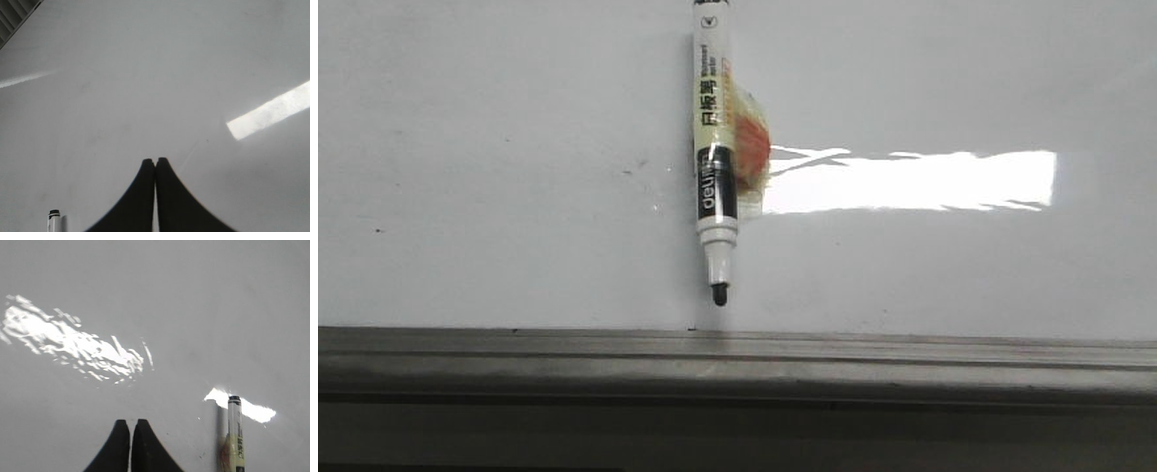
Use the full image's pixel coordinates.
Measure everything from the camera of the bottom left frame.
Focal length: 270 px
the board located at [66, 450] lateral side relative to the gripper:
left
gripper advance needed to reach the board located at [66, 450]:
0.089 m
